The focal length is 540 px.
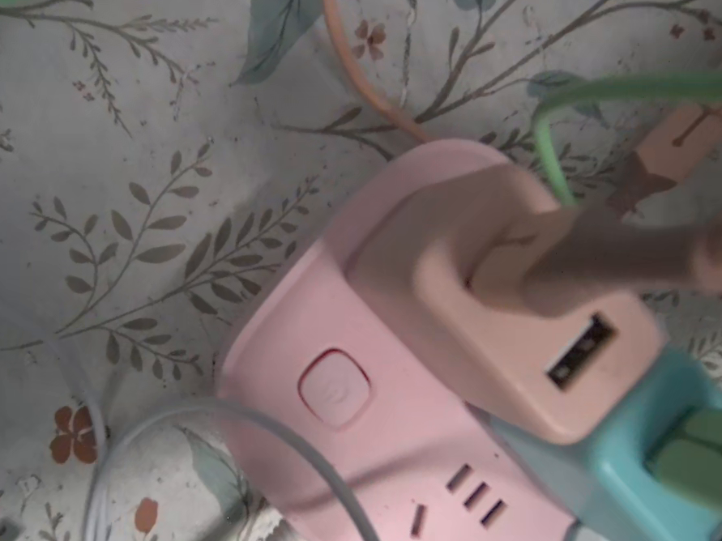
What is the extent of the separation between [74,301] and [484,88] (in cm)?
13.1

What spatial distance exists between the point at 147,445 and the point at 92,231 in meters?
0.058

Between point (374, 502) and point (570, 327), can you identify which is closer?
point (570, 327)

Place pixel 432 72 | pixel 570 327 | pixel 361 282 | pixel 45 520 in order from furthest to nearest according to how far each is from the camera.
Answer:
pixel 432 72 → pixel 45 520 → pixel 361 282 → pixel 570 327

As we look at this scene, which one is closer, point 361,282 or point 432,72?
point 361,282

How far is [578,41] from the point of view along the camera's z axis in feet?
0.598

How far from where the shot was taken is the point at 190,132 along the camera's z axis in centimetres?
14.9

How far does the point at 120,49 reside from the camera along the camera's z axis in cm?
14.4

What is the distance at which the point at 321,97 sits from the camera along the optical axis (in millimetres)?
160

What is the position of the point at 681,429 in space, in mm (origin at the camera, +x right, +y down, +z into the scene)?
(51, 25, 99)

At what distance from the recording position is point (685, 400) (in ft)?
0.329

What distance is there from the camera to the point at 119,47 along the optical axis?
0.473 feet

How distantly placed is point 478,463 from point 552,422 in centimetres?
4.5

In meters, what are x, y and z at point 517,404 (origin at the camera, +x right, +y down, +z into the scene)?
(0.024, 0.021, 0.092)

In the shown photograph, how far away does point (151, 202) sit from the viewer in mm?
146

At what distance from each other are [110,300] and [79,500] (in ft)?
0.176

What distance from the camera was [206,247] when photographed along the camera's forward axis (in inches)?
5.91

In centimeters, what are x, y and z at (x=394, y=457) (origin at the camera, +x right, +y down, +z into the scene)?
(0.7, 4.1, 12.8)

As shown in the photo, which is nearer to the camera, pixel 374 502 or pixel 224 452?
pixel 374 502

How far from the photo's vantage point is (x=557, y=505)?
13.4 centimetres

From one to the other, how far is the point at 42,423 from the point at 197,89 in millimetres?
97

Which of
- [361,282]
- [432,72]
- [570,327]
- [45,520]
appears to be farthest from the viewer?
[432,72]

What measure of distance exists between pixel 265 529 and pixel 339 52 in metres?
0.131
